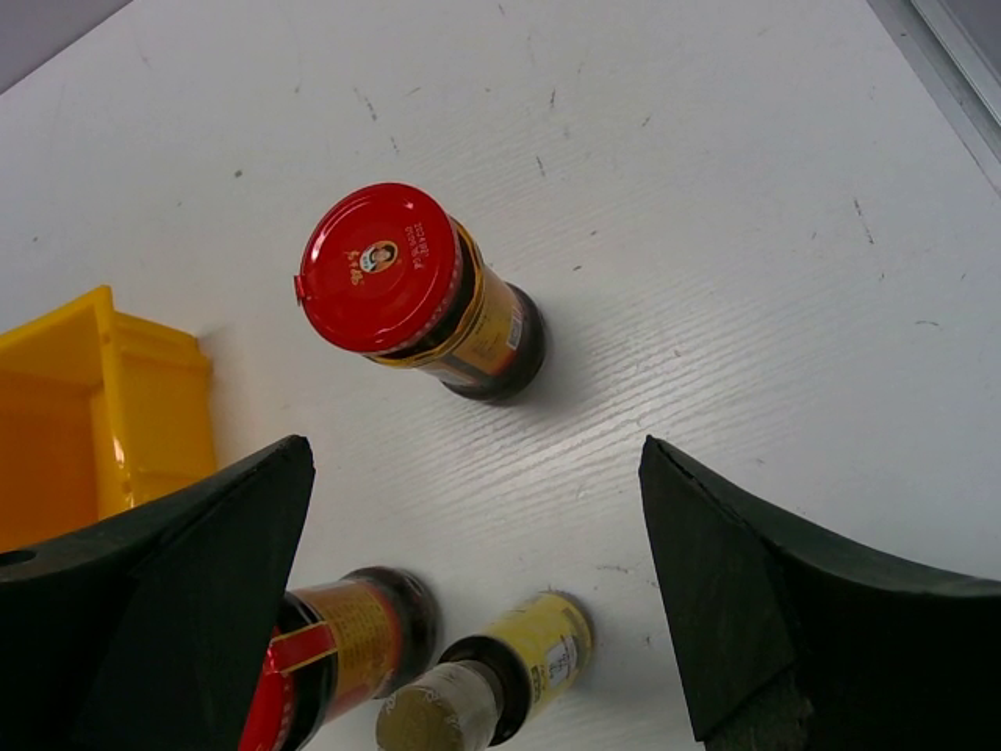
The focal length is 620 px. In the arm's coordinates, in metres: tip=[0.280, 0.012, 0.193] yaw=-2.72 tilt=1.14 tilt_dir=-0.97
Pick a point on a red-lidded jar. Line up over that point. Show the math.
Red-lidded jar: at (398, 288)
Going straight down, the gripper lands at: (610, 491)
Offset right in the image ~ -0.049 m
Offset up in the image ~ 0.065 m
Image right, in the arm's axes = (cos(yaw), sin(yaw)) = (cos(-2.72), sin(-2.72)) = (-0.912, -0.409)
Image up, in the arm's axes = (-sin(yaw), cos(yaw)) = (0.409, -0.912)
Move = offset right * image right + offset up * image up = -0.049 * (-0.912, -0.409) + 0.065 * (0.409, -0.912) = (0.071, -0.039) m
Goal = tip + move = (0.280, 0.012) + (0.071, -0.039) = (0.351, -0.027) m
Distance to move = sqrt(0.071**2 + (-0.039)**2) = 0.081 m
Lined up already (within 0.02 m)? 0.081 >= 0.02, so no
